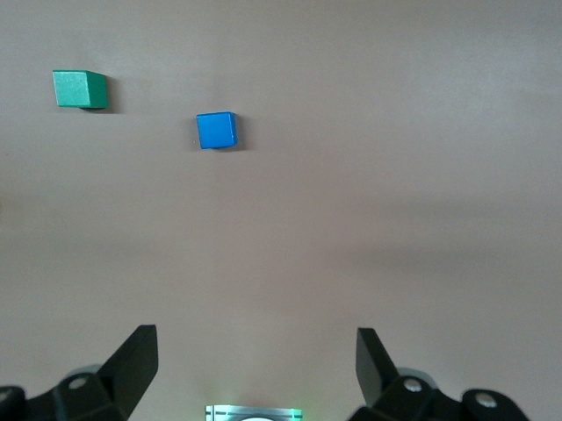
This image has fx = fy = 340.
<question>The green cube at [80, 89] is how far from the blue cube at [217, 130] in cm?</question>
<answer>20.0 centimeters</answer>
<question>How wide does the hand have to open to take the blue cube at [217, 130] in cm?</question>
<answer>5.2 centimeters</answer>
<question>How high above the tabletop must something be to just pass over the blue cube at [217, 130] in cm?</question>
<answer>5.0 centimeters</answer>
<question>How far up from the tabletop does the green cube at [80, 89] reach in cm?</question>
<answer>5.2 centimeters</answer>
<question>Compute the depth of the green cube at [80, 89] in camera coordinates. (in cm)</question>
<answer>47.7 centimeters</answer>
